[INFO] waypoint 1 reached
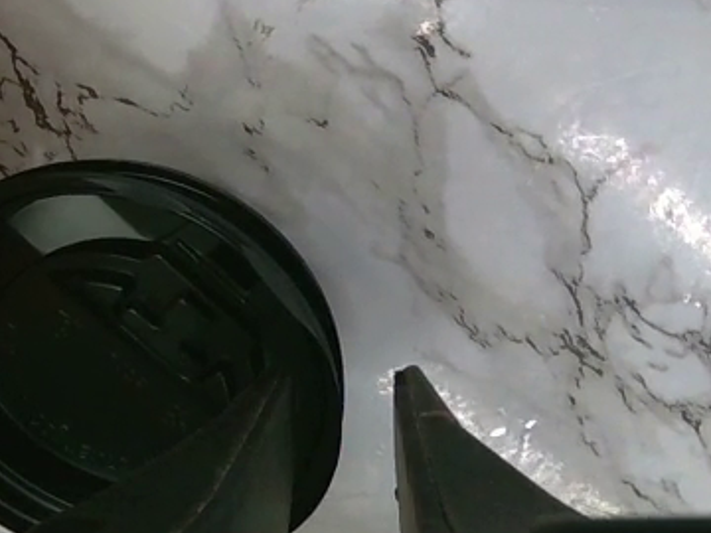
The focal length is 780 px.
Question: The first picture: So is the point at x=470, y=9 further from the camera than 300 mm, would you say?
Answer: no

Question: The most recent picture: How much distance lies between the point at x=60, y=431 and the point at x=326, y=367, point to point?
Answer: About 64 mm apart.

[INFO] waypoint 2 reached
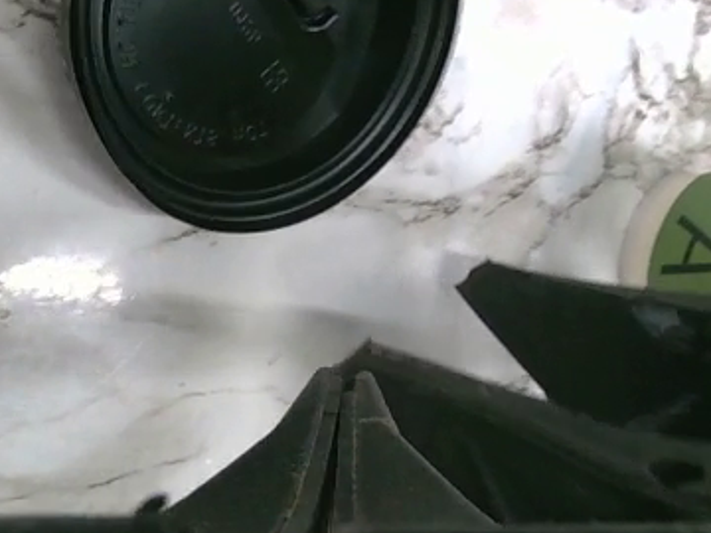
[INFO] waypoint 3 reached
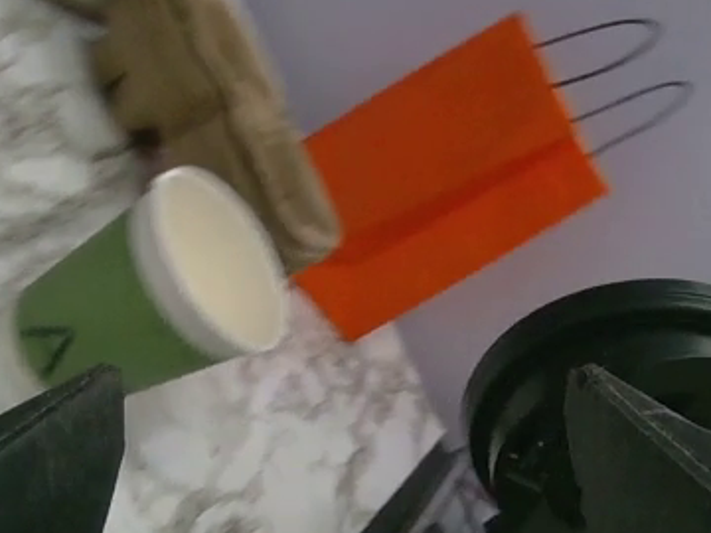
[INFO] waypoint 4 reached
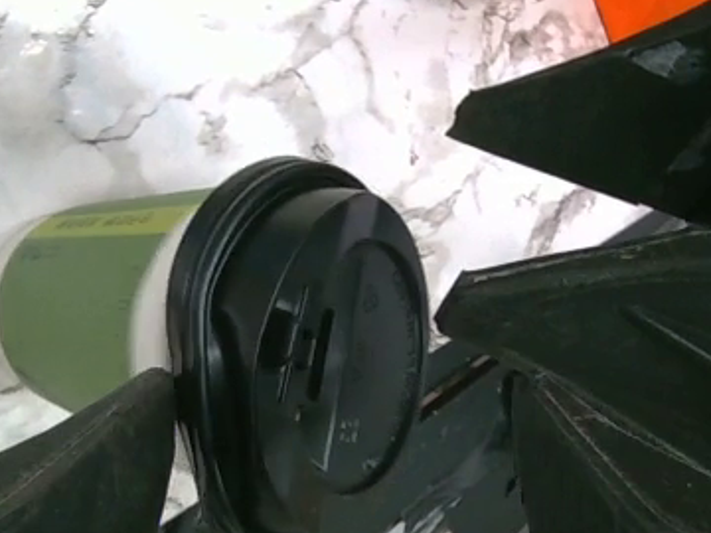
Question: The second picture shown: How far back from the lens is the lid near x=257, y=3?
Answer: Depth: 171 mm.

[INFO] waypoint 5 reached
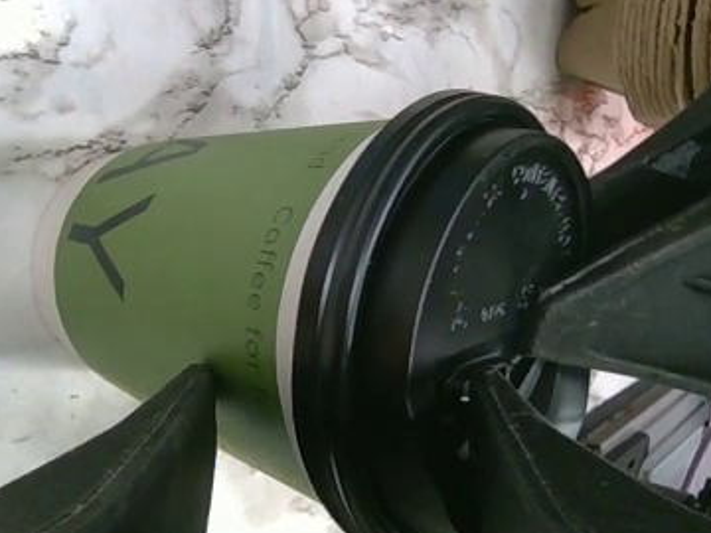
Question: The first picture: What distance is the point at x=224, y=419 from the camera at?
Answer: 114 mm from the camera.

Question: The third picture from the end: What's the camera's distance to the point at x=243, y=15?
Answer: 946 mm from the camera.

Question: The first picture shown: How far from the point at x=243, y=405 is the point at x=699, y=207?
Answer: approx 112 mm

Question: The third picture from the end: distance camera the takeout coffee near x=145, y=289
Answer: The takeout coffee near x=145, y=289 sits about 314 mm away.

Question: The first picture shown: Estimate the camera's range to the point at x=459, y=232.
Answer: Roughly 171 mm.

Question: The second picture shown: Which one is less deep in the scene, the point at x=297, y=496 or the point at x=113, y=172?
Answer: The point at x=297, y=496 is the nearer one.

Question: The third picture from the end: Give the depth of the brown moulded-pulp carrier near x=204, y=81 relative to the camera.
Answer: 491 mm, roughly.

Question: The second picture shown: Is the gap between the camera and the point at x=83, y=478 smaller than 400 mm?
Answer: yes

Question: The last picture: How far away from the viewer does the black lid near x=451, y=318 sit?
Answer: The camera is 130 mm from the black lid near x=451, y=318.

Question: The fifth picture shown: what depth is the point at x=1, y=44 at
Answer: Somewhere near 180 mm.

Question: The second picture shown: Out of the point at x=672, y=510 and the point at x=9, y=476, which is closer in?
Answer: the point at x=672, y=510

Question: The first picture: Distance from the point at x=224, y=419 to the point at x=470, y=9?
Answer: That's roughly 97 mm.

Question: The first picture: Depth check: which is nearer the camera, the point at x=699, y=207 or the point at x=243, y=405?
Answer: I'd say the point at x=243, y=405.

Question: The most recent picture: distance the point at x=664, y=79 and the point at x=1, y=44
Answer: Straight line: 289 mm.

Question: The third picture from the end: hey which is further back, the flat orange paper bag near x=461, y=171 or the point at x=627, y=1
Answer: the point at x=627, y=1

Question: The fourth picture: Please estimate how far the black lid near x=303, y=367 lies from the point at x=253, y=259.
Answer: approx 24 mm

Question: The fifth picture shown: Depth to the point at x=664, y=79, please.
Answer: The camera is 358 mm from the point at x=664, y=79.

